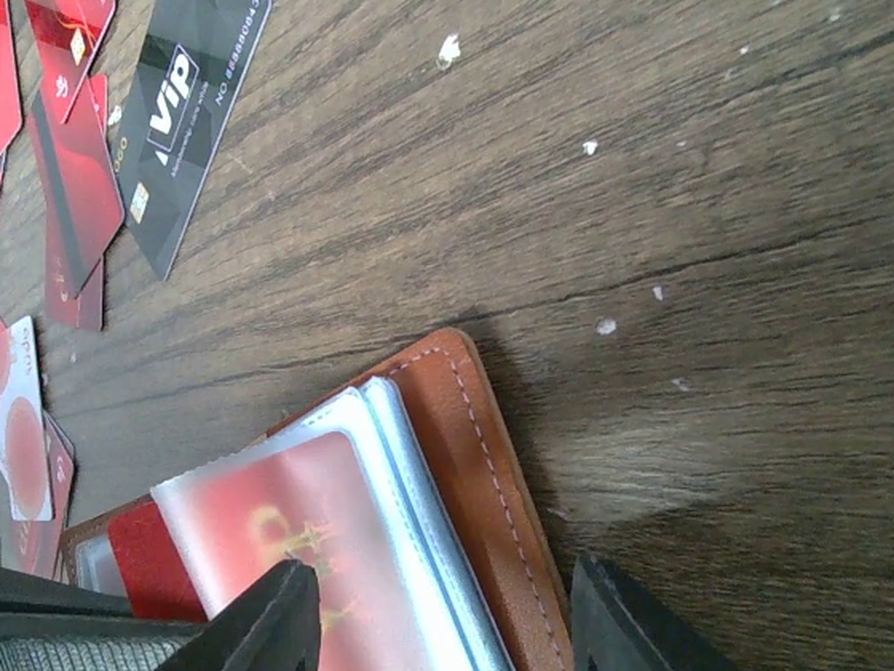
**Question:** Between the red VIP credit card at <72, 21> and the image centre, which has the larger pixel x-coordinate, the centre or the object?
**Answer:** The centre.

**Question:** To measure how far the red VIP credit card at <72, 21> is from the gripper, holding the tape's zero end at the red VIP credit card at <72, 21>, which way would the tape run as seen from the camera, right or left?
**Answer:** Right.

